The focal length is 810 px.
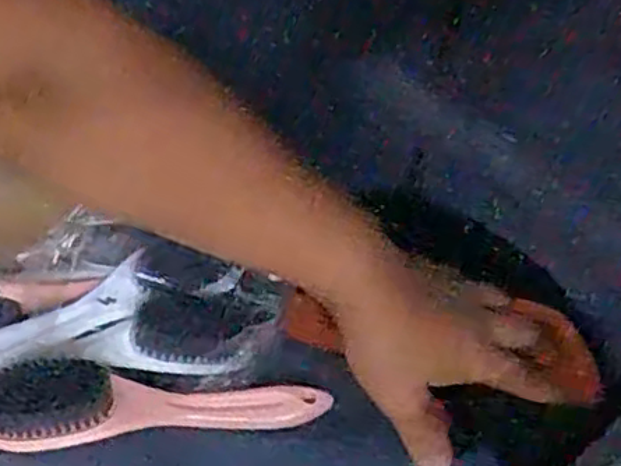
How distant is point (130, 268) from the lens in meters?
0.500

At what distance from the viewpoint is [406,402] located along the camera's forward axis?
430mm

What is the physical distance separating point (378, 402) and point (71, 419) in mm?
169

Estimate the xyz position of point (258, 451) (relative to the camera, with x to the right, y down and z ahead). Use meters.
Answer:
(-0.029, 0.123, 0.450)

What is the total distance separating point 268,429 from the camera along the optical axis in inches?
18.26

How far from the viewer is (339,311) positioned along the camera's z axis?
1.337ft

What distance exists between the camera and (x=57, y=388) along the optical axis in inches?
17.46

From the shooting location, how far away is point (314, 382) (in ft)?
1.568

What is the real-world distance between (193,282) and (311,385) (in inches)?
3.83

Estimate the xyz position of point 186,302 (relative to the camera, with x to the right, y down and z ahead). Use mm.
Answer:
(-77, 43, 494)

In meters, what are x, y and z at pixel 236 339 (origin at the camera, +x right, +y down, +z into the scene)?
(-0.045, 0.065, 0.485)

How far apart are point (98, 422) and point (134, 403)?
2.3cm

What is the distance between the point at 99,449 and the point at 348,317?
0.516 feet

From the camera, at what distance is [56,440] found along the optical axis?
16.83 inches

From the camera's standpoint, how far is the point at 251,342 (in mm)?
484

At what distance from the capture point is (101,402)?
0.442 meters

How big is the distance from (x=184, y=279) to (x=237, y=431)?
10.1 centimetres

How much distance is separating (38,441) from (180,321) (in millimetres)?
110
